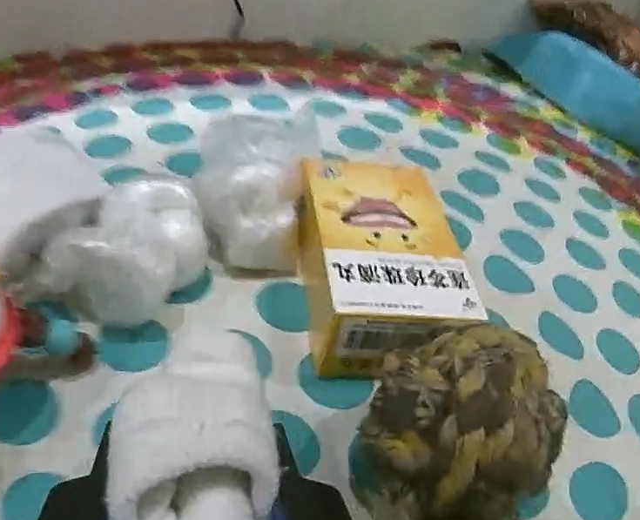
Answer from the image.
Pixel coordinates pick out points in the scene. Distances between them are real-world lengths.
Question: What's the spatial distance between pixel (519,341) and pixel (623,368)? Tell me briefly.
Answer: Somewhere around 0.109 metres.

Question: What's the spatial distance between pixel (81,401) and pixel (185,22)? Tell me briefly.
Answer: Somewhere around 0.333 metres.

Question: What's the spatial distance between pixel (492,163) and pixel (114,362)? Tell me briefly.
Answer: Somewhere around 0.242 metres.

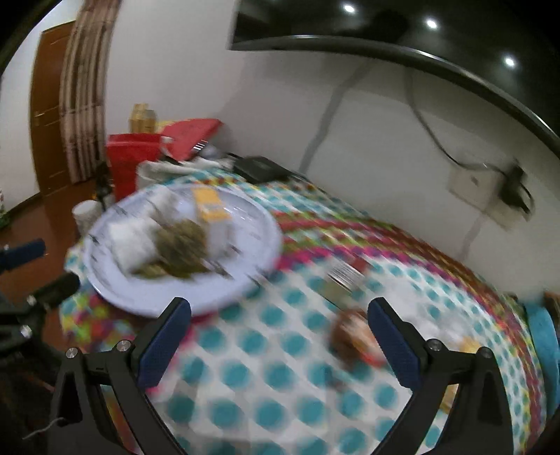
Question: What's the spatial distance between pixel (215,101) and pixel (397,267)? Tell me briefly.
Answer: Somewhere around 0.652 metres.

Question: What's the spatial distance between pixel (369,285) and pixel (387,399)? Tell me briefly.
Answer: Somewhere around 0.146 metres.

Question: What's the spatial distance between pixel (302,135) and pixel (325,286)? Tell me briefly.
Answer: Somewhere around 0.361 metres.

